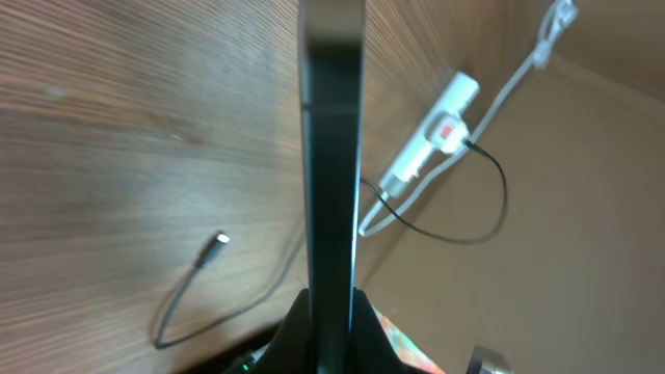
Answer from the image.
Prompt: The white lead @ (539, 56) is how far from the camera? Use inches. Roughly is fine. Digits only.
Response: 28

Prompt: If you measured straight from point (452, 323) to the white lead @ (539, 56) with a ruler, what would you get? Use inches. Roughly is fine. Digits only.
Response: 26

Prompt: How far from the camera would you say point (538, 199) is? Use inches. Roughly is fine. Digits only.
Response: 30

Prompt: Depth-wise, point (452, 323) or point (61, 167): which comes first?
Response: point (61, 167)

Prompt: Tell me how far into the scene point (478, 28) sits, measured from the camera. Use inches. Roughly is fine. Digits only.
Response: 17

